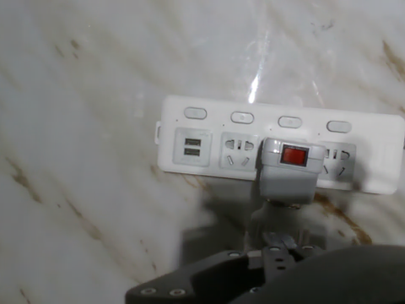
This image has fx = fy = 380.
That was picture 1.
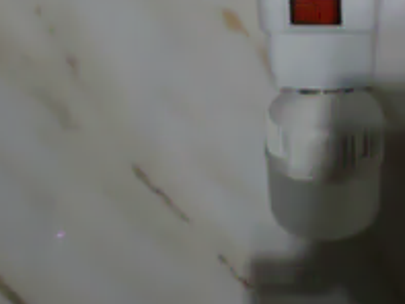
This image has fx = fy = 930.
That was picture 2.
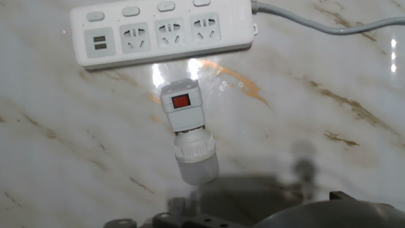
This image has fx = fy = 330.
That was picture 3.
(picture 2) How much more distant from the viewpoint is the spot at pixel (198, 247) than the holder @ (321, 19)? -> 10.5 cm farther.
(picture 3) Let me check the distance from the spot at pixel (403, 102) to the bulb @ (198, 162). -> About 27.5 cm, straight-line.
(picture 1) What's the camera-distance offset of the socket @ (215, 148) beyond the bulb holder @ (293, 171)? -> 6.3 cm, approximately.
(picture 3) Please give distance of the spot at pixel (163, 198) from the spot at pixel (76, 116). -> That's roughly 15.3 cm.
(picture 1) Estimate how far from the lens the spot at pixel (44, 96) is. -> Roughly 37.7 cm from the viewpoint.
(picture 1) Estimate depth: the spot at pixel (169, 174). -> The depth is 37.1 cm.
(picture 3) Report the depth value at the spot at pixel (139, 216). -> Depth: 42.3 cm.
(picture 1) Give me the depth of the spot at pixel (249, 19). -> Estimated at 36.0 cm.
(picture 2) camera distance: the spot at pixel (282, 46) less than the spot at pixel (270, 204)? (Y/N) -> Y
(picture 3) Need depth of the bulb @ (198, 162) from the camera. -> Close to 37.4 cm.
